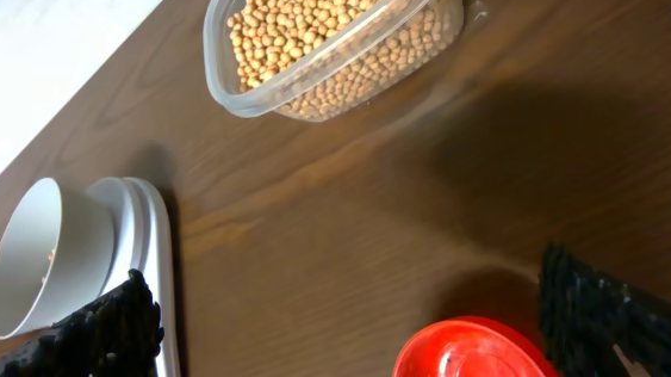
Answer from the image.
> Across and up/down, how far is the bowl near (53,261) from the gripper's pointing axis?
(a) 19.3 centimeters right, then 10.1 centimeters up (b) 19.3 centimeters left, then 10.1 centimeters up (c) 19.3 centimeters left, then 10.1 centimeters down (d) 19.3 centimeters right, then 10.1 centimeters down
c
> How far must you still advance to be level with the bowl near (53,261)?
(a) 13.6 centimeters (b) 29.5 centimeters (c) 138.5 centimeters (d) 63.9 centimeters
a
